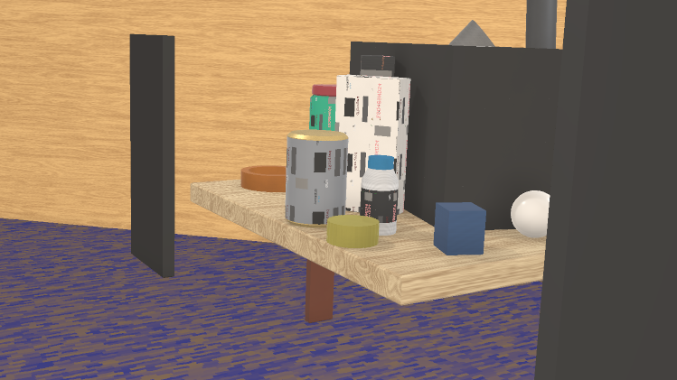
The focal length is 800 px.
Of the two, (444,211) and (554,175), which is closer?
(554,175)

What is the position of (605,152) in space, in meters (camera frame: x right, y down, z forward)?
(0.194, -0.027, 0.582)

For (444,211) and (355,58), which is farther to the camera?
(355,58)

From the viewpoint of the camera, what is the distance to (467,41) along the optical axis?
3.848 ft

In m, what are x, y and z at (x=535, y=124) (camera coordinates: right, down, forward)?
(0.238, -0.080, 0.963)

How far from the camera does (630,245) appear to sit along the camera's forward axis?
617mm

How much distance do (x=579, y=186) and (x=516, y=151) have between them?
39.4 cm

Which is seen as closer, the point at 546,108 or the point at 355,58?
the point at 546,108

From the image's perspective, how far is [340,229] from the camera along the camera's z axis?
86.3cm

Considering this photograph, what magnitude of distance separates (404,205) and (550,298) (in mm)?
486

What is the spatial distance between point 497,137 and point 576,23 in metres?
0.40

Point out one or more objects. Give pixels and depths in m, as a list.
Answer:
- can (315, 177): 0.934 m
- ball (531, 213): 0.914 m
- cap (352, 231): 0.860 m

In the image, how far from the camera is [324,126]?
1196 millimetres

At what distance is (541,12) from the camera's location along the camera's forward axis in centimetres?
137.9

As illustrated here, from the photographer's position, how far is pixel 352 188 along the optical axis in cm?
104.0

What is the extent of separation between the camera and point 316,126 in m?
1.20

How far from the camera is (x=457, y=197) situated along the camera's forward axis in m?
0.95

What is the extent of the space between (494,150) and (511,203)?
71 millimetres
